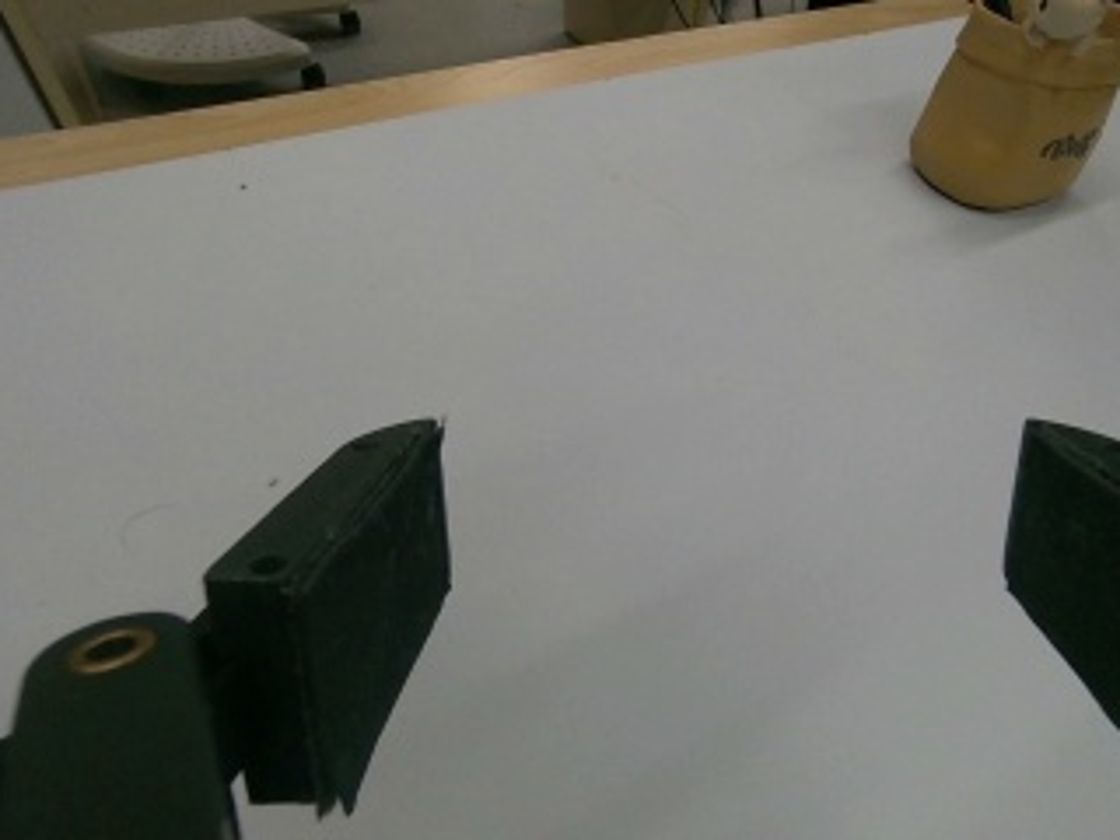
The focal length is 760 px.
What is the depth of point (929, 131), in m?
0.36
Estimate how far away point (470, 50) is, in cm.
187.4
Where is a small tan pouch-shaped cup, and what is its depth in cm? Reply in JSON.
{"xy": [1016, 113], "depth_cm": 32.6}
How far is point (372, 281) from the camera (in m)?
0.29
